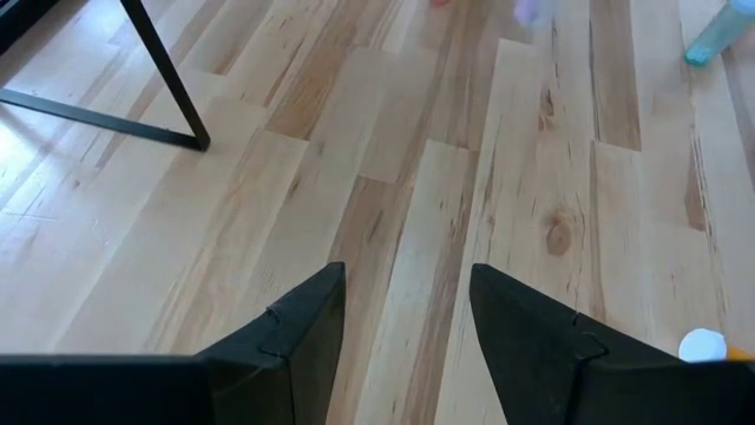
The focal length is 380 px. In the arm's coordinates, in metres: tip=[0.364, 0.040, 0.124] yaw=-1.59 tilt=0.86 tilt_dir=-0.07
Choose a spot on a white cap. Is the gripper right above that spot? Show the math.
White cap: pixel (703, 342)
Where the gripper would land: (384, 359)
Error right in the picture ≈ 0.192 m
Error up in the picture ≈ 0.008 m
Picture right, in the arm's axes = (cos(yaw), sin(yaw)) = (cos(-1.59), sin(-1.59)) = (-0.019, -1.000)
Picture up, in the arm's axes = (-sin(yaw), cos(yaw)) = (1.000, -0.019)
Move = error right × picture right + error up × picture up = 0.192 × (-0.019, -1.000) + 0.008 × (1.000, -0.019) = (0.004, -0.192) m
New position = tip + move = (0.364, 0.040) + (0.004, -0.192) = (0.368, -0.152) m
Length of the move = √(0.004² + (-0.192)²) = 0.192 m
Lined up (within 0.02 m)? 0.192 ≥ 0.02, so no
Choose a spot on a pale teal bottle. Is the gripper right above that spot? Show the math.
Pale teal bottle: pixel (727, 27)
Where the gripper would land: (384, 359)
Error right in the picture ≈ 0.301 m
Error up in the picture ≈ 0.270 m
Picture right, in the arm's axes = (cos(yaw), sin(yaw)) = (cos(-1.59), sin(-1.59)) = (-0.019, -1.000)
Picture up, in the arm's axes = (-sin(yaw), cos(yaw)) = (1.000, -0.019)
Move = error right × picture right + error up × picture up = 0.301 × (-0.019, -1.000) + 0.270 × (1.000, -0.019) = (0.264, -0.306) m
New position = tip + move = (0.364, 0.040) + (0.264, -0.306) = (0.628, -0.266) m
Length of the move = √(0.264² + (-0.306)²) = 0.404 m
Lined up (within 0.02 m)? 0.404 ≥ 0.02, so no
